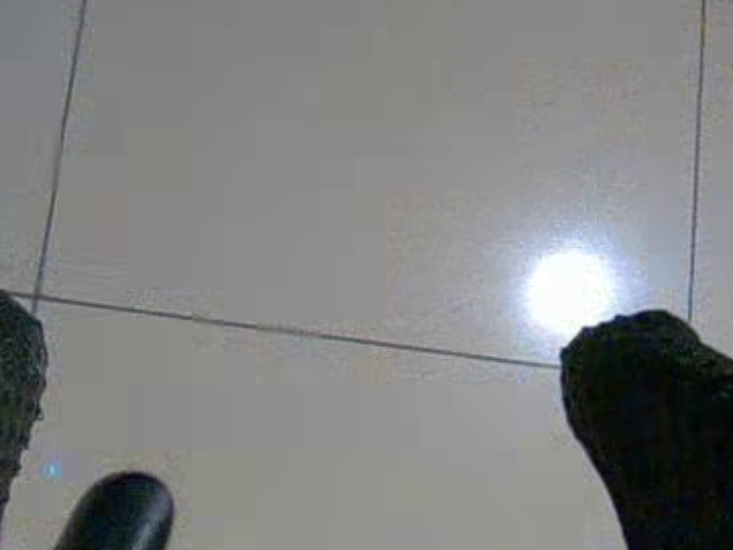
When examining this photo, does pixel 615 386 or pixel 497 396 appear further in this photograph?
pixel 497 396

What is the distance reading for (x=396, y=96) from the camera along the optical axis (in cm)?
72.6

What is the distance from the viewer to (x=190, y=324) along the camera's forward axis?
648 millimetres

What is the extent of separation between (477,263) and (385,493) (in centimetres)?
21.0

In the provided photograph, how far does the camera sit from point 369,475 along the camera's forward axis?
664 mm

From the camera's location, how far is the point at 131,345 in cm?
62.9

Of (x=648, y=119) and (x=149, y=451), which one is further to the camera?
(x=648, y=119)

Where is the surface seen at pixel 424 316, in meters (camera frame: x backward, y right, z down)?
(-0.702, 0.046, 0.036)

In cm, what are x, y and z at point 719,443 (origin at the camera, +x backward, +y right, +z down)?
(-7.8, 3.1, 1.5)

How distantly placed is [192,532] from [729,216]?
561mm

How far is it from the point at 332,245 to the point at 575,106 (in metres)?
0.27

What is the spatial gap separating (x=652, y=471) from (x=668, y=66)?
0.79 m

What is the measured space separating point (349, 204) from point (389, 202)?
37 millimetres

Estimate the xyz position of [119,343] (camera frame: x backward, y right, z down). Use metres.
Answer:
(-0.626, -0.196, 0.054)

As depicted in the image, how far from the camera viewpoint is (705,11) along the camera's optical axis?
0.83m

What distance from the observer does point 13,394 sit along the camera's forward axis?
0.09 metres

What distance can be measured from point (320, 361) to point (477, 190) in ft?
0.68

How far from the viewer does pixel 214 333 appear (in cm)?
65.3

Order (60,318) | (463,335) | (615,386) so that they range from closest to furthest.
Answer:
(615,386) → (60,318) → (463,335)

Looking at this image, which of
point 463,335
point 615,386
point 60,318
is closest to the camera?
point 615,386

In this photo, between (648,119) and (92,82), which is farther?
(648,119)

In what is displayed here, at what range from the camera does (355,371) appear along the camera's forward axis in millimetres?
677

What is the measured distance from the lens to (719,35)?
83.0cm
